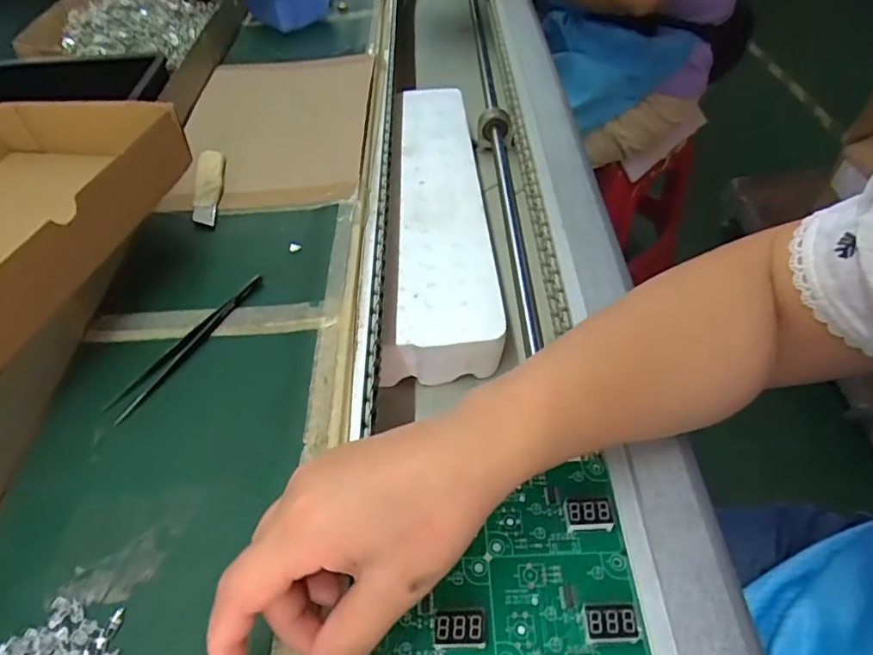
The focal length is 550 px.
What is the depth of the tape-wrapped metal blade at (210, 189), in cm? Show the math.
Edge pixels: (213, 150), (204, 226)
True span across the line of sight ≈ 6.6 cm
Apparent span = √((213 − 204)² + (226 − 150)²) = 77 px
Distance from the camera = focal length × true span / apparent span = 550 × 6.6 / 77 = 47.1 cm
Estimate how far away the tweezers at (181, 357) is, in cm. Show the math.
Edge pixels: (116, 419), (262, 280)
True span across the line of sight ≈ 13.6 cm
Apparent span = √((262 − 116)² + (419 − 280)²) = 202 px
Distance from the camera = focal length × true span / apparent span = 550 × 13.6 / 202 = 37.0 cm
